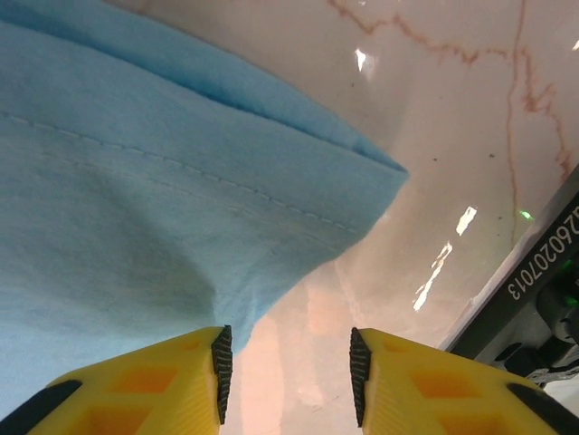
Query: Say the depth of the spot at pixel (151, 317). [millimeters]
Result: Around 101 millimeters.
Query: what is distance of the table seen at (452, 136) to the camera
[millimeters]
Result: It's 75 millimeters away.
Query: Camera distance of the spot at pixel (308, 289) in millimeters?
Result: 105 millimeters or so.
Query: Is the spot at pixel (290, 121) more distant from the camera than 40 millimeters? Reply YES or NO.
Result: YES
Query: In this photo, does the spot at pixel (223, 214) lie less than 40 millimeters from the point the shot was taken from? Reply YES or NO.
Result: NO
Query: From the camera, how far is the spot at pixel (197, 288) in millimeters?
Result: I'd estimate 95 millimeters.
